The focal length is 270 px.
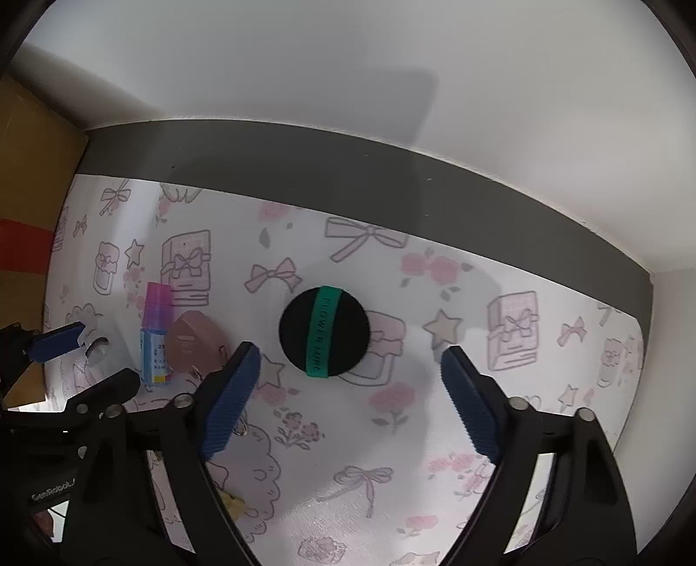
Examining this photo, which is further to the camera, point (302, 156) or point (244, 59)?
point (302, 156)

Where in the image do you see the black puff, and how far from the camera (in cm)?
[324, 331], 11.0 cm

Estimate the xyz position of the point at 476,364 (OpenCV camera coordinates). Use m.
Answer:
(0.068, 0.042, 0.119)

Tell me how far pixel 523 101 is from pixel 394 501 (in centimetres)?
20.5

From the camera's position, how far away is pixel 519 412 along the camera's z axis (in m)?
0.063

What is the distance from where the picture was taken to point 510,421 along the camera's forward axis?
0.206ft

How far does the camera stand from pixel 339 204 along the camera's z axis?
128 millimetres

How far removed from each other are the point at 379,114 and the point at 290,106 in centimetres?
4.8

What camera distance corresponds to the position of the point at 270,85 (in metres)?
0.104

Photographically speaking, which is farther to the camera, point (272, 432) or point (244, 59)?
point (272, 432)

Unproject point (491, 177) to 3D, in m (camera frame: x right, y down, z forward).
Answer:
(0.082, -0.058, 0.125)

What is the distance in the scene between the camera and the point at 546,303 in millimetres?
120

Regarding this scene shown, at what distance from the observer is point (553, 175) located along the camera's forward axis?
0.098 m

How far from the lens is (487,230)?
12.4 cm

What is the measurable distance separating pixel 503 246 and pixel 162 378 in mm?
194

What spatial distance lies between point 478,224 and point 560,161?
0.057 meters

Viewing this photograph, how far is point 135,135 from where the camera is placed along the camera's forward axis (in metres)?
0.141
